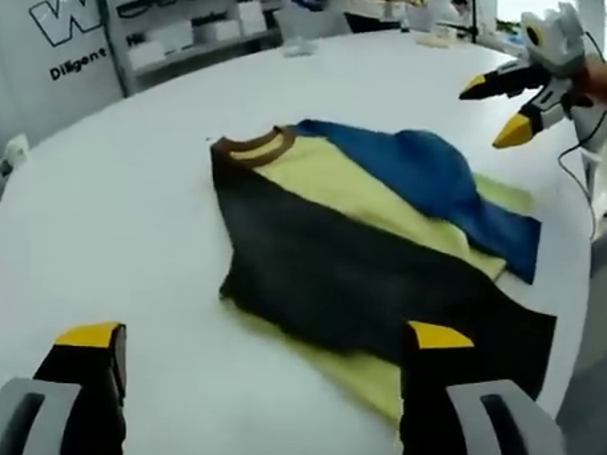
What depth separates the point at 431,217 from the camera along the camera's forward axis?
0.920 feet

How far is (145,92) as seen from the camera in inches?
29.82

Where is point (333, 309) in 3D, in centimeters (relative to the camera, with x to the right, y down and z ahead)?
(2.3, 6.0, 20.2)

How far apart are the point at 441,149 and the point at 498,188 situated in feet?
0.323

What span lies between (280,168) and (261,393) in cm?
26.7

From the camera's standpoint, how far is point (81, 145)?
50.3cm

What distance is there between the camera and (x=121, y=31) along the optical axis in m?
1.230

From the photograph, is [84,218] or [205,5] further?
[205,5]

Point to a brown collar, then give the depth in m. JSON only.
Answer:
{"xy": [249, 145], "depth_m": 0.390}

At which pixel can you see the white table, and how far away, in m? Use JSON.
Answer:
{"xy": [115, 216], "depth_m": 0.312}

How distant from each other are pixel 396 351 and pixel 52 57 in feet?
8.843

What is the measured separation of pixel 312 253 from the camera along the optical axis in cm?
24.1

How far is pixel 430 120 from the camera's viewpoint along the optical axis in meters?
0.458

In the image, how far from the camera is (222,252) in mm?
269

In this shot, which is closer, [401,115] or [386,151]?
[386,151]

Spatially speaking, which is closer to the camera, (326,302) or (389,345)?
(389,345)

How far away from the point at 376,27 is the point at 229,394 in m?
1.909

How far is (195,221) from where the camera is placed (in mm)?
301

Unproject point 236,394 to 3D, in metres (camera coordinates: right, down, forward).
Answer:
(-0.043, 0.121, 0.173)
